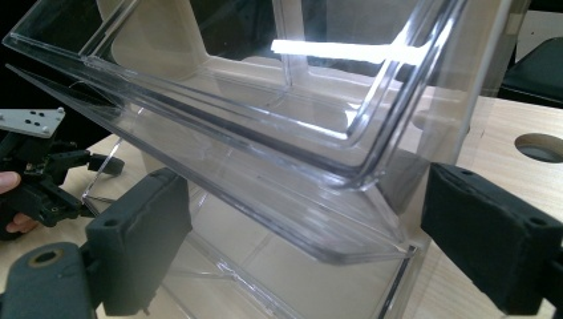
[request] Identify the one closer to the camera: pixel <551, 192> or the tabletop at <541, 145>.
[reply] Pixel <551, 192>.
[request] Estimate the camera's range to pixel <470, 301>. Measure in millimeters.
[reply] 213 mm.
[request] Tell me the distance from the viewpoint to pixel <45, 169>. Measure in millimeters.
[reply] 320 mm.
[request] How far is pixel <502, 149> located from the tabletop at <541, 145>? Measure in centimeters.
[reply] 5.3 cm.
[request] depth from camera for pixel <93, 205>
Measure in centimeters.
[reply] 33.2 cm.
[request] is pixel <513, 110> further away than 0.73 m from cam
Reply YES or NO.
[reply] NO.
